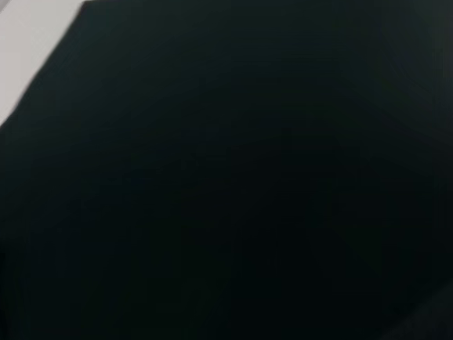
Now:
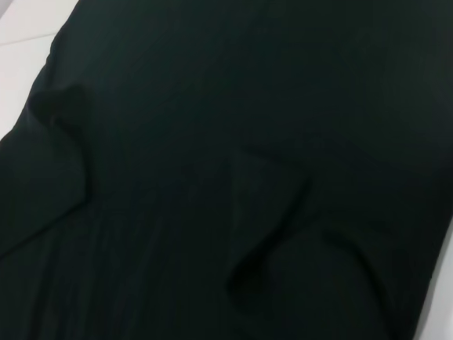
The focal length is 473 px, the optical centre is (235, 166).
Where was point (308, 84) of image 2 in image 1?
[242, 280]
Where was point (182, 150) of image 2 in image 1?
[112, 339]
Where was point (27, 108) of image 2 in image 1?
out of view
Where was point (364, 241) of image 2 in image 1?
out of view
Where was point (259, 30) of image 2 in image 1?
[193, 206]
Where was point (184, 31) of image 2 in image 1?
[117, 189]
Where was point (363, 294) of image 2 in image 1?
out of view
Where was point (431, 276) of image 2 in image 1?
out of view
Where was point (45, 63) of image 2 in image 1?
out of view
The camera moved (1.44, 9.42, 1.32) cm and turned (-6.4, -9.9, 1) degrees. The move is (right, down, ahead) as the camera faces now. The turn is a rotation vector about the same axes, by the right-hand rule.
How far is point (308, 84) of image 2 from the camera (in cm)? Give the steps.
Same point in image 1: (242, 280)
Lens distortion: small
Without the rotation = (242, 280) rotated by (6.4, 9.9, -1) degrees = (325, 226)
Shift in y = 226 - 84 = 142 px
Pixels from centre = 226 - 166 = 60 px
Depth = (focal length * move down - pixels from centre * move ahead) / shift = (473 * 9.42 - 60 * 1.32) / 142 = (4455.66 - 79.2) / 142 = 4376.46 / 142 = 30.8 cm
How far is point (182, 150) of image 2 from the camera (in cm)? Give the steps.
Same point in image 1: (112, 339)
Lens distortion: small
Without the rotation = (112, 339) rotated by (6.4, 9.9, -1) degrees = (201, 279)
Shift in y = 279 - 150 = 129 px
Pixels from centre = 279 - 166 = 113 px
Depth = (focal length * move down - pixels from centre * move ahead) / shift = (473 * 9.42 - 113 * 1.32) / 129 = (4455.66 - 149.16) / 129 = 4306.5 / 129 = 33.4 cm
